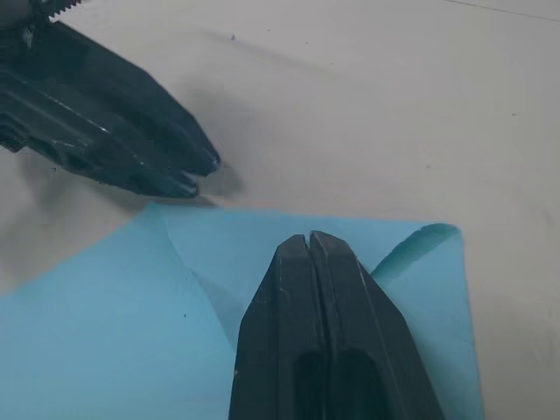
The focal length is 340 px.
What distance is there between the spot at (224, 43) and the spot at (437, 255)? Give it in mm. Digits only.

184

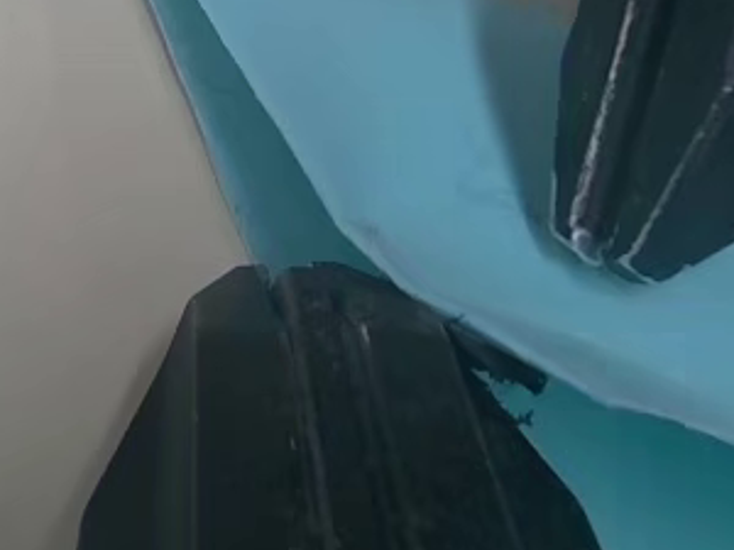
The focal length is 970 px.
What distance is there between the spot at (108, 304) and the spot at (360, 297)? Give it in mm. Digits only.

30

